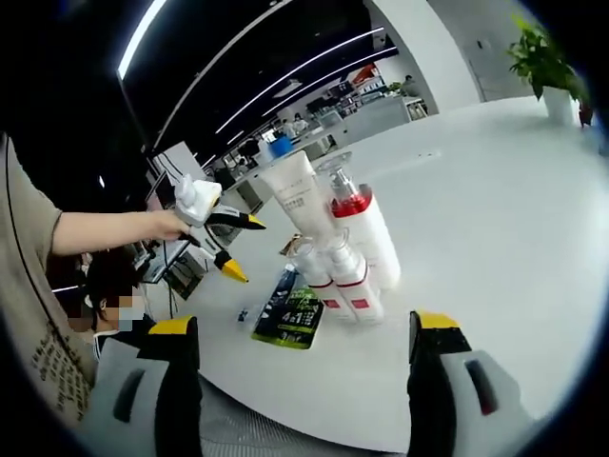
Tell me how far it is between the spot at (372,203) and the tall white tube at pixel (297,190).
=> 3.0 inches
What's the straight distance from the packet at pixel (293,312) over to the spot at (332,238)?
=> 6.4 inches
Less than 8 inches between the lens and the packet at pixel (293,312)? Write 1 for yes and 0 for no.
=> 0
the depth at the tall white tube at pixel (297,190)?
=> 7.9 inches
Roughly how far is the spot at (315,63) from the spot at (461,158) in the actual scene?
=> 176.4 inches
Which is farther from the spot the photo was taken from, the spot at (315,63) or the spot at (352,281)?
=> the spot at (315,63)
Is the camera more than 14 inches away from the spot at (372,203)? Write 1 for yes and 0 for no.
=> 0
